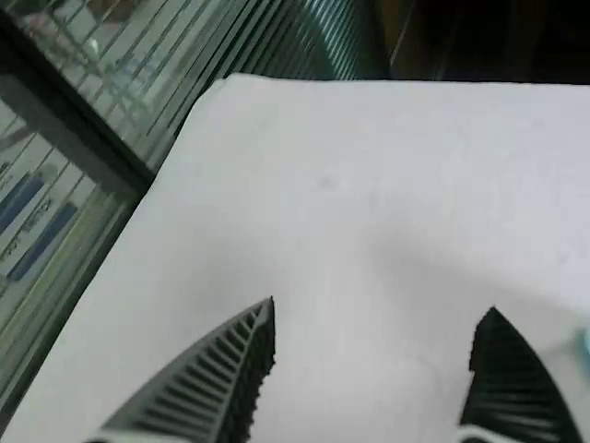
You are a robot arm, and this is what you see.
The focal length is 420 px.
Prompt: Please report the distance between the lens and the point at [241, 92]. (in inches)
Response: 23.0 in

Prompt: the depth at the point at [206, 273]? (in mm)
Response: 464 mm

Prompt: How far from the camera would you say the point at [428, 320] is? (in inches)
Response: 14.0 in

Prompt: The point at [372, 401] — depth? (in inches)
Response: 13.5 in

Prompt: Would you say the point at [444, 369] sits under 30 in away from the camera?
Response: Yep

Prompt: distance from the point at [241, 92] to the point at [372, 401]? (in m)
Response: 0.429 m

